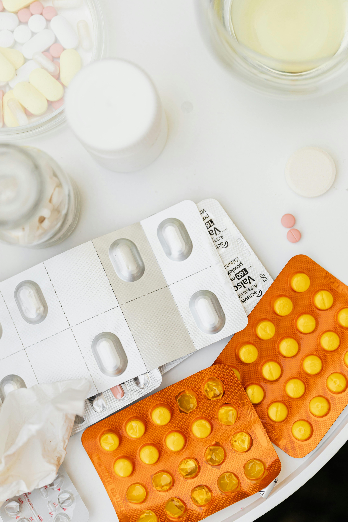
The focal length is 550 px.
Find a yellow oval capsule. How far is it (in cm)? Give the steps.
Position in the image: (69, 65)
Edge pixels: (65, 86), (72, 49)
Apparent size = √((72 − 65)² + (86 − 49)²) = 38 px
True size ≈ 1.8 cm
Distance = focal length × true size ÷ apparent size = 550 × 1.8 ÷ 38 = 26.1 cm
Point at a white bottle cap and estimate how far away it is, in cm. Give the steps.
Position in the image: (116, 114)
Edge pixels: (89, 65), (144, 166)
Apparent size = √((144 − 89)² + (166 − 65)²) = 115 px
True size ≈ 4.8 cm
Distance = focal length × true size ÷ apparent size = 550 × 4.8 ÷ 115 = 23.0 cm
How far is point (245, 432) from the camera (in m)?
0.245
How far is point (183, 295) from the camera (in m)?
0.251
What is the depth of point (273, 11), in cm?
24.2
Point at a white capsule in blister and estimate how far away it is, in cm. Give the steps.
Position in the image: (174, 239)
Edge pixels: (166, 219), (183, 260)
Apparent size = √((183 − 166)² + (260 − 219)²) = 44 px
True size ≈ 2.0 cm
Distance = focal length × true size ÷ apparent size = 550 × 2.0 ÷ 44 = 25.0 cm
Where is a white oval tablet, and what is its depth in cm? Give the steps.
Position in the image: (310, 172)
Edge pixels: (289, 186), (331, 156)
Apparent size = √((331 − 289)² + (186 − 156)²) = 52 px
True size ≈ 2.3 cm
Distance = focal length × true size ÷ apparent size = 550 × 2.3 ÷ 52 = 24.3 cm
